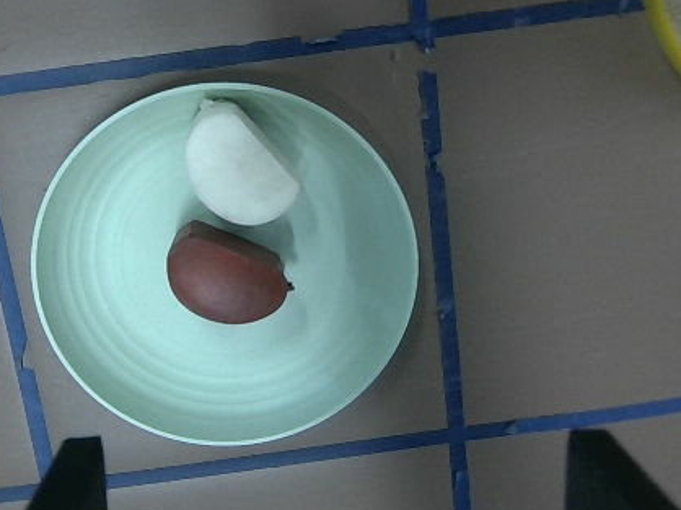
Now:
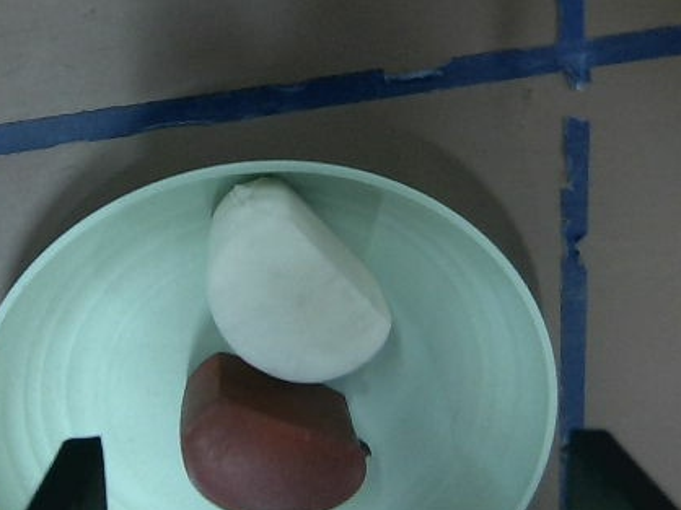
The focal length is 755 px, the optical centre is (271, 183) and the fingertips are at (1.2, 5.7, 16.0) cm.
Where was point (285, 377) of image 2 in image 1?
[234, 219]
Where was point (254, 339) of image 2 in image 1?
[212, 191]
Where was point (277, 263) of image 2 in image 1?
[225, 138]
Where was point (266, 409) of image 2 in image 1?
[221, 242]
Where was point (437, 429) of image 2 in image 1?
[345, 286]
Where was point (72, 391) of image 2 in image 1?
[99, 249]
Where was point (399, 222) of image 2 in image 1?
[312, 134]
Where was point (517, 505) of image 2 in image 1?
[398, 333]
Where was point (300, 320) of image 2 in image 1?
[240, 177]
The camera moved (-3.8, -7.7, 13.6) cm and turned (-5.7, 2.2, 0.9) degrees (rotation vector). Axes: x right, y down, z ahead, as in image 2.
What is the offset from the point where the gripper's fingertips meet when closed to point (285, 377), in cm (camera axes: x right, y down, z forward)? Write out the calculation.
Match in image 1: (234, 219)
Lens distortion: small
Corrected for the turn = (234, 219) rotated by (5.7, -2.2, -0.9) degrees = (205, 145)
Shift in y = 145 − 377 = -232 px
Pixels from centre = 145 − 183 = -38 px
Depth = (focal length × move down − pixels from centre × move ahead) ÷ shift = (755 × (-7.7) − (-38) × 13.6) ÷ (-232) = (-5813.5 − (-516.8)) ÷ (-232) = -5296.7 ÷ (-232) = 22.8 cm
Right of the camera = (x − centre x) × depth ÷ focal length = (285 − 271) × 22.8 ÷ 755 = 0.4 cm
Down from the camera = (y − centre y) × depth ÷ focal length = (377 − 183) × 22.8 ÷ 755 = 5.9 cm
Offset = (right, down, depth) − fingertips = (0.4, 5.9, 22.8) − (1.2, 5.7, 16.0) = (-0.8, 0.2, 6.8) cm
Between the fingers? no
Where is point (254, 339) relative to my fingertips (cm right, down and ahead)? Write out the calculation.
Match in image 1: (212, 191)
Lens distortion: small
Corrected for the turn = (212, 191) rotated by (5.7, -2.2, -0.9) degrees = (182, 117)
Shift in y = 117 − 339 = -222 px
Pixels from centre = 117 − 183 = -66 px
Depth = (focal length × move down − pixels from centre × move ahead) ÷ shift = (755 × (-7.7) − (-66) × 13.6) ÷ (-222) = (-5813.5 − (-897.6)) ÷ (-222) = -4915.9 ÷ (-222) = 22.1 cm
Right of the camera = (x − centre x) × depth ÷ focal length = (254 − 271) × 22.1 ÷ 755 = -0.5 cm
Down from the camera = (y − centre y) × depth ÷ focal length = (339 − 183) × 22.1 ÷ 755 = 4.6 cm
Offset = (right, down, depth) − fingertips = (-0.5, 4.6, 22.1) − (1.2, 5.7, 16.0) = (-1.7, -1.1, 6.1) cm
Between the fingers? no
